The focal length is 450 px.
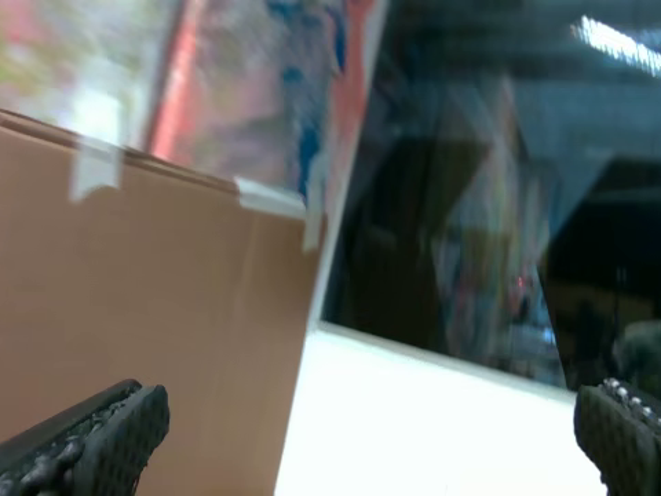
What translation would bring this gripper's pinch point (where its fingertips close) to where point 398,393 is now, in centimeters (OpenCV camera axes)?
(12.1, 24.1, 74.3)

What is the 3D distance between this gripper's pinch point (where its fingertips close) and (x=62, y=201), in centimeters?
50.6

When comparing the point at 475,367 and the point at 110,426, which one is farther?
the point at 475,367

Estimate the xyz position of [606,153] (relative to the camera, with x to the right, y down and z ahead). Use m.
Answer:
(0.481, -0.165, 0.733)

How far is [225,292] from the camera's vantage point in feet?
2.358

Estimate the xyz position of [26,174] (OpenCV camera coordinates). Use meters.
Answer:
(-0.297, -0.073, 0.469)

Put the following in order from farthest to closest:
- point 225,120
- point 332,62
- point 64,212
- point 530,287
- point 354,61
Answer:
point 354,61 > point 332,62 > point 530,287 > point 225,120 > point 64,212

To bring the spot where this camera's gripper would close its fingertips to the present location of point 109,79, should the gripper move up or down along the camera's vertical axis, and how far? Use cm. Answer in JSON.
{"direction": "up", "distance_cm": 22.3}

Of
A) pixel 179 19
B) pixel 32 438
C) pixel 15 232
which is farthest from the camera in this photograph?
pixel 179 19

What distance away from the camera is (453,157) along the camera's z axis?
86.0 centimetres

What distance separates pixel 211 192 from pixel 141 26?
0.220 metres

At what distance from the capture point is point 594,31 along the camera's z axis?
0.767m

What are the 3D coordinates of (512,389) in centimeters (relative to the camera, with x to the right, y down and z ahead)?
(31.4, 24.3, 74.0)

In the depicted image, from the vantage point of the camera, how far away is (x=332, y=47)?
833 millimetres

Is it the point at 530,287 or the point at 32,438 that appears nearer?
the point at 32,438

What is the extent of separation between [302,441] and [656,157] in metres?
0.850

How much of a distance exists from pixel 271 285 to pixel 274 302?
36 mm

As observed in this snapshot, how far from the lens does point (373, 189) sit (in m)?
0.935

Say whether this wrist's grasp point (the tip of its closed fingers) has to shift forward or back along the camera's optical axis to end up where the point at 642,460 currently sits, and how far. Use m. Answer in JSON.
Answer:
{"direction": "back", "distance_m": 0.025}

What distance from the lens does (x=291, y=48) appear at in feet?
2.455

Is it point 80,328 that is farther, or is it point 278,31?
point 278,31

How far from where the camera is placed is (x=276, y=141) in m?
0.758

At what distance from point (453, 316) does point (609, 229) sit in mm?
311

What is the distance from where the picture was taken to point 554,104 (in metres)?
0.784

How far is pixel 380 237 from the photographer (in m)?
0.916

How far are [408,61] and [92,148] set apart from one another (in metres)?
0.656

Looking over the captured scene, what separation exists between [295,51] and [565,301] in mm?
626
